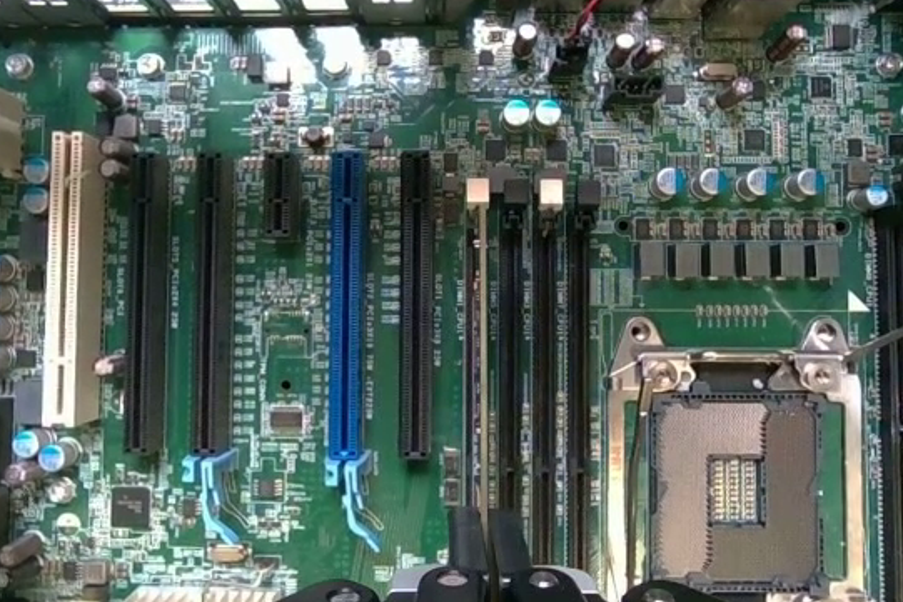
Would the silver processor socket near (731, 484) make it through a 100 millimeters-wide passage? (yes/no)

yes

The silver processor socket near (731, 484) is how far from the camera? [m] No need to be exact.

0.19

